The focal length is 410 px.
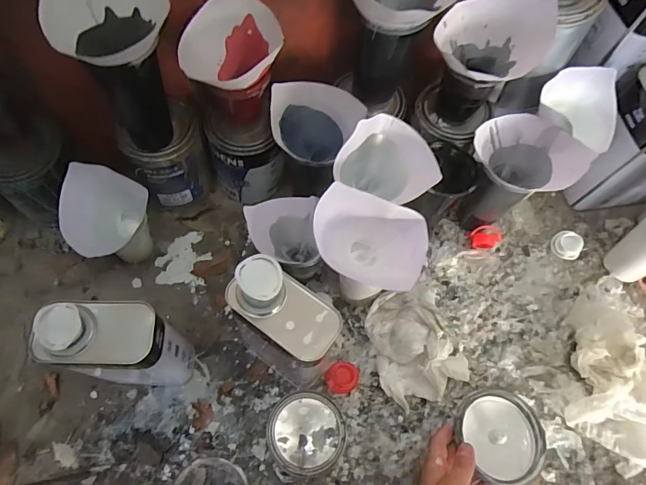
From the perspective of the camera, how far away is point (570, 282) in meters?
0.631

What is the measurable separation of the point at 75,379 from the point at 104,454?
10.5 cm

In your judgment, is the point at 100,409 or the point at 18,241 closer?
the point at 100,409

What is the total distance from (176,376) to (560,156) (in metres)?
0.558

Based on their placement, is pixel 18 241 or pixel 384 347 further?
pixel 18 241

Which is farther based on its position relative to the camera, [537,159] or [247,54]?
[537,159]

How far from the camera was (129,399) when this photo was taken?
0.512m

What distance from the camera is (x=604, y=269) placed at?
25.52 inches

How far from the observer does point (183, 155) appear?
546 millimetres

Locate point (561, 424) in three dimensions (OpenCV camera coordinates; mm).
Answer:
(306, 235, 541)

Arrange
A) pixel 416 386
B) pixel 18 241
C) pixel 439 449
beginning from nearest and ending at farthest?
pixel 439 449 → pixel 416 386 → pixel 18 241

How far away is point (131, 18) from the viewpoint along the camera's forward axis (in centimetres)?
42.2

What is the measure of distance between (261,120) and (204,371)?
344mm

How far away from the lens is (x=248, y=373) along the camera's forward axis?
1.768 ft

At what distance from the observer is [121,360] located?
362mm

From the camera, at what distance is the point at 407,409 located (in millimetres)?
525

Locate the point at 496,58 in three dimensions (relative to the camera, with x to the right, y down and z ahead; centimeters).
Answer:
(21.0, -22.2, 53.4)

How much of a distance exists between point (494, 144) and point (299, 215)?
27.2 centimetres

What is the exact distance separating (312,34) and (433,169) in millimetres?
231

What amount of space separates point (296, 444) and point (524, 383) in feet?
1.021

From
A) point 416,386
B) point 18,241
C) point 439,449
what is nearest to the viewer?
point 439,449

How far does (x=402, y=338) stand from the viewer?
536 mm

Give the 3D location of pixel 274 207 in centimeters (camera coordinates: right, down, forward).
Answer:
(-6.6, -4.5, 54.8)
